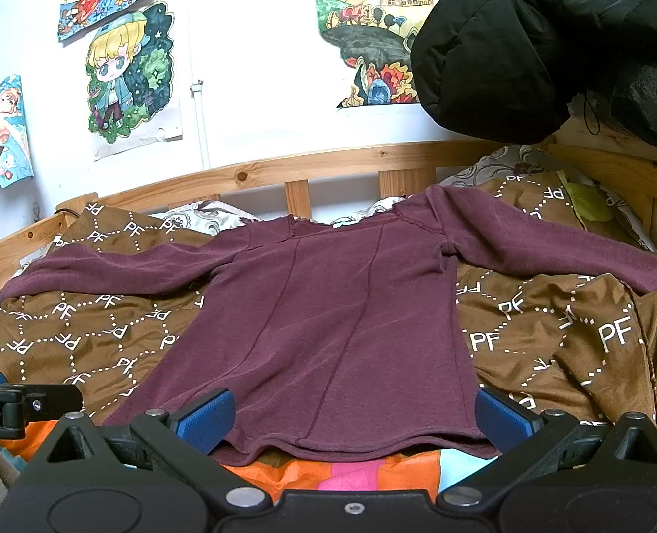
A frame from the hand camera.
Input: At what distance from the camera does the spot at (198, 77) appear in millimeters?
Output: Estimated at 730 mm.
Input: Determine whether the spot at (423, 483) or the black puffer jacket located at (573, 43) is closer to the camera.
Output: The spot at (423, 483) is the nearer one.
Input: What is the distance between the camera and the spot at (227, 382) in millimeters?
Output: Roughly 351 mm from the viewpoint.
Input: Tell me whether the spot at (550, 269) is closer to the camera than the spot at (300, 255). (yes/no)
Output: yes
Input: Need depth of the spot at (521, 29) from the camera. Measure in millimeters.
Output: Roughly 371 mm from the viewpoint.
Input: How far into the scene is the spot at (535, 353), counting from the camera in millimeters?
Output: The spot at (535, 353) sits about 319 mm away.
